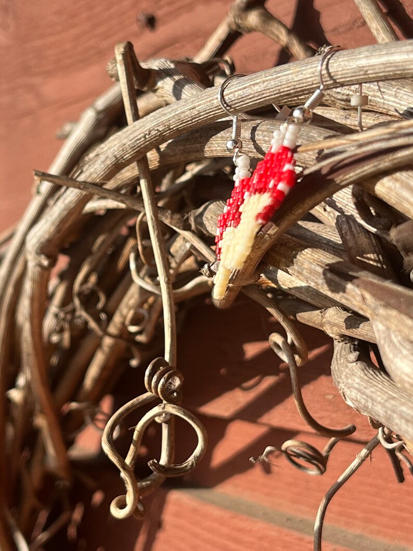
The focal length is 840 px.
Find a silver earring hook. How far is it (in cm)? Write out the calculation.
Location: (319, 93)
Opposite edges: (300, 124), (332, 46)
Span in the image = sqrt((332 - 300)^2 + (124 - 46)^2) = 84 px
True span ≈ 1.8 cm
Distance = focal length * true span / span in the image = 840 * 1.8 / 84 = 18.0 cm
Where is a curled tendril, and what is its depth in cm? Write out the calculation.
Location: (296, 389)
Opposite edges: (270, 335), (330, 437)
Span in the image = sqrt((330 - 270)^2 + (437 - 335)^2) = 118 px
True span ≈ 3.0 cm
Distance = focal length * true span / span in the image = 840 * 3.0 / 118 = 21.4 cm
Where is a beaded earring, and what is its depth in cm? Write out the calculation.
Location: (259, 188)
Opposite edges: (213, 296), (331, 47)
Span in the image = sqrt((331 - 213)^2 + (296 - 47)^2) = 276 px
True span ≈ 6.1 cm
Distance = focal length * true span / span in the image = 840 * 6.1 / 276 = 18.6 cm
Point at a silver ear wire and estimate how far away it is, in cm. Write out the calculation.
Location: (235, 119)
Opposite edges: (226, 78), (234, 158)
Span in the image = sqrt((234 - 226)^2 + (158 - 78)^2) = 80 px
True span ≈ 1.9 cm
Distance = focal length * true span / span in the image = 840 * 1.9 / 80 = 19.9 cm
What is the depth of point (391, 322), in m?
0.173
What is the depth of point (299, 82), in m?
0.187
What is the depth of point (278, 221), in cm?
18.2
